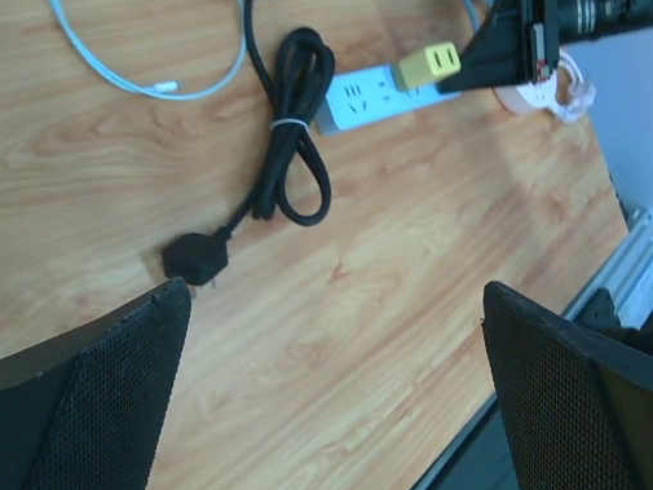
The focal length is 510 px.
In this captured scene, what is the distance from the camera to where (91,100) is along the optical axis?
0.32m

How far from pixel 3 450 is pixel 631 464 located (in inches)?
3.49

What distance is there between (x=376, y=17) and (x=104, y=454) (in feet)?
1.55

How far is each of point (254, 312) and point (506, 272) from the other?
31.3cm

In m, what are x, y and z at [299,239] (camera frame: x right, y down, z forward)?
(-0.022, -0.004, 0.406)

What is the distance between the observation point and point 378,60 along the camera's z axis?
0.48 meters

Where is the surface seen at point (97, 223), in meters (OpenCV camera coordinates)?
(-0.145, -0.014, 0.321)

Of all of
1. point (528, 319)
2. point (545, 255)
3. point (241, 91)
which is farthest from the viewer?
point (545, 255)

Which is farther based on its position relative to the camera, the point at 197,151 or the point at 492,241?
the point at 492,241

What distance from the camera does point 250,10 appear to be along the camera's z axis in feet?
1.26

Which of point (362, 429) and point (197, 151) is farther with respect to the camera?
point (362, 429)

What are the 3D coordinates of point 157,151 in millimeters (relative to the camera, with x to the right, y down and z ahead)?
(-116, -64, 346)

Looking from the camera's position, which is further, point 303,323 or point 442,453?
point 442,453

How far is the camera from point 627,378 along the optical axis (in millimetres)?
80

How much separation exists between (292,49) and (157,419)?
326mm

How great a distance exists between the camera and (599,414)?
83 millimetres

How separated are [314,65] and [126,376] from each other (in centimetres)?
32.6

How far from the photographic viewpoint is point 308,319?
1.327 feet

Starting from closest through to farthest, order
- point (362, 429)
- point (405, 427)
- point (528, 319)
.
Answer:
point (528, 319) < point (362, 429) < point (405, 427)

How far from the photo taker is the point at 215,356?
0.36 metres

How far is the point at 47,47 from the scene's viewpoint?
31.2cm

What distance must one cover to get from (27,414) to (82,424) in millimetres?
17

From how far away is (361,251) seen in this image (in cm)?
44.2
